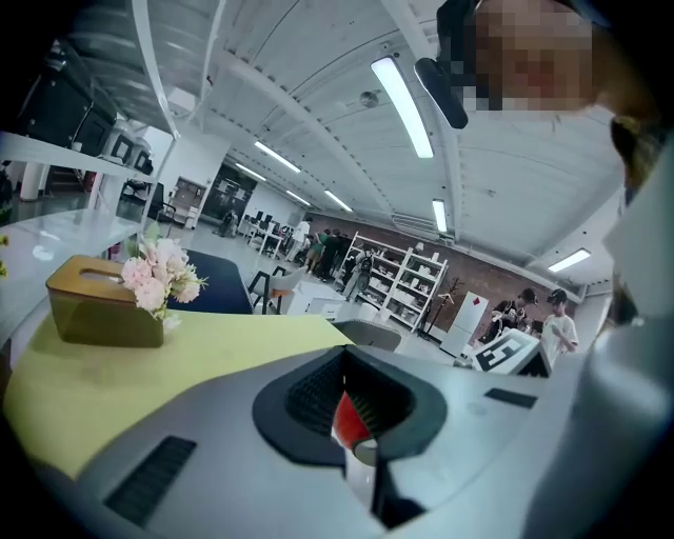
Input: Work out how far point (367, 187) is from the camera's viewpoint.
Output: It's about 3.390m away.
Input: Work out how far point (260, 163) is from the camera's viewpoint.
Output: It's about 4.402m away.
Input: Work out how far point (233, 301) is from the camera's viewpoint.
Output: It's about 0.583m away.
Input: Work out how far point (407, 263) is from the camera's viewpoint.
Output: It's about 4.049m away.
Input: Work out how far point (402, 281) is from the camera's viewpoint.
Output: It's about 4.022m away.
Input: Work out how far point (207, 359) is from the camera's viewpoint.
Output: It's about 0.225m away.
